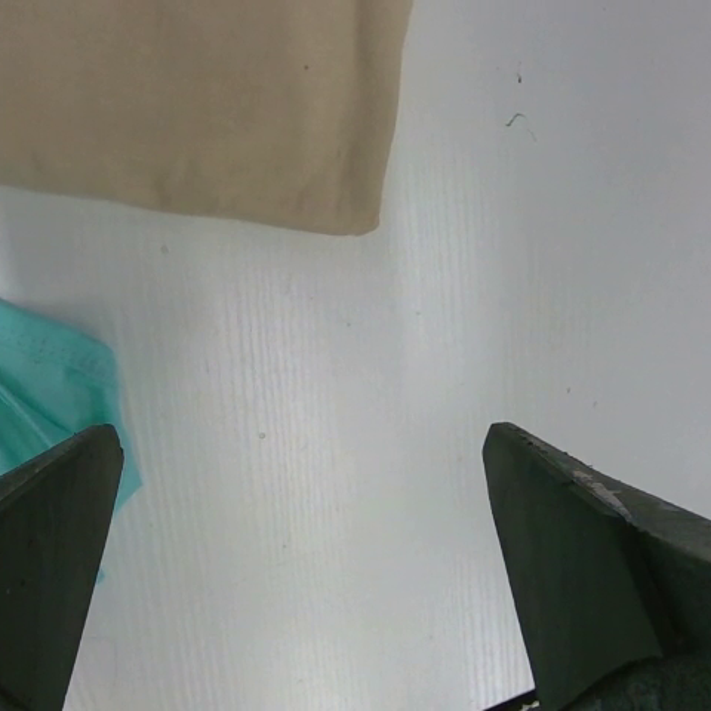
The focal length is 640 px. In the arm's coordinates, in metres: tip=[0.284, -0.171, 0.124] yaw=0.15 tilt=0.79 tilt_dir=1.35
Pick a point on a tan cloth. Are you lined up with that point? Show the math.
Tan cloth: pixel (200, 107)
Where the gripper would land if lowered straight down: (204, 363)
Offset right in the picture ≈ -0.002 m
Offset up in the picture ≈ 0.092 m
Picture right, in the arm's axes = (cos(yaw), sin(yaw)) = (cos(0.15), sin(0.15)) = (0.989, 0.149)
Picture up, in the arm's axes = (-sin(yaw), cos(yaw)) = (-0.149, 0.989)
Move = offset right × picture right + offset up × picture up = -0.002 × (0.989, 0.149) + 0.092 × (-0.149, 0.989) = (-0.016, 0.091) m
Target = tip + move = (0.284, -0.171) + (-0.016, 0.091) = (0.268, -0.080) m
Distance to move = √((-0.016)² + 0.091²) = 0.092 m
Lined up (within 0.02 m)? 0.092 ≥ 0.02, so no
